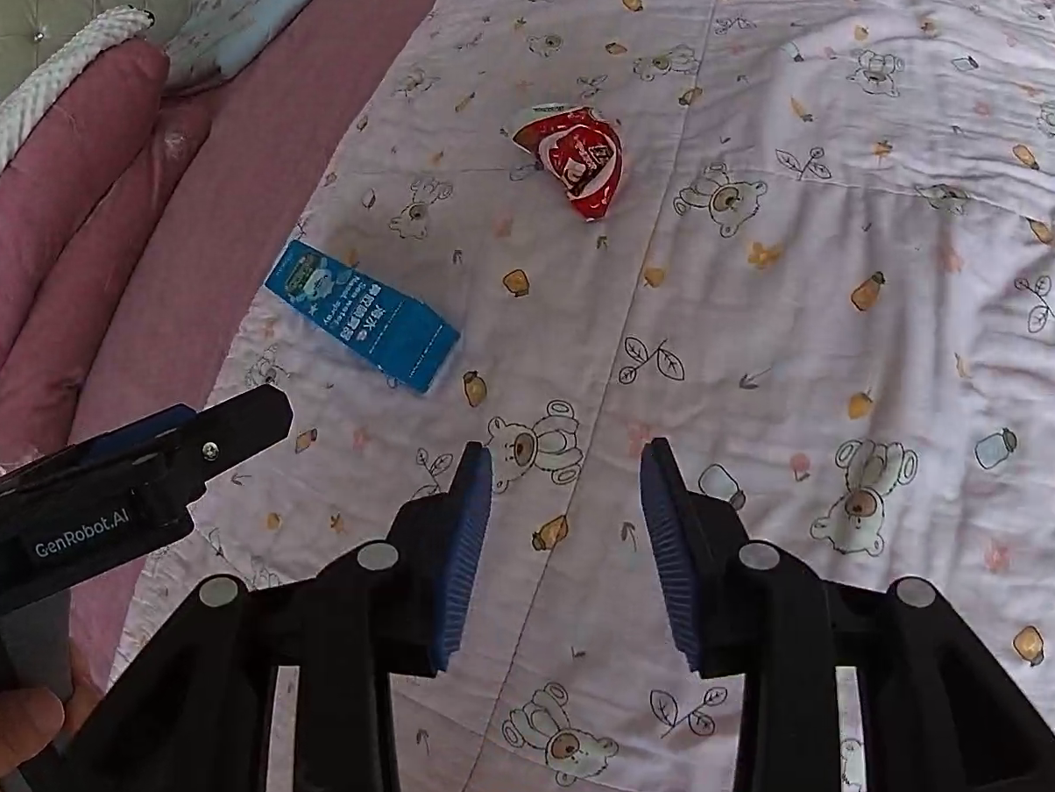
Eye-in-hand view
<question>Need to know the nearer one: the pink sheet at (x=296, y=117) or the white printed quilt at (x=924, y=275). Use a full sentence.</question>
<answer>Comparing how far the pink sheet at (x=296, y=117) and the white printed quilt are from the camera, the nearer is the white printed quilt.</answer>
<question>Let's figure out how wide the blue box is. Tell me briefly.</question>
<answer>The breadth of the blue box is about 4.5 centimetres.</answer>
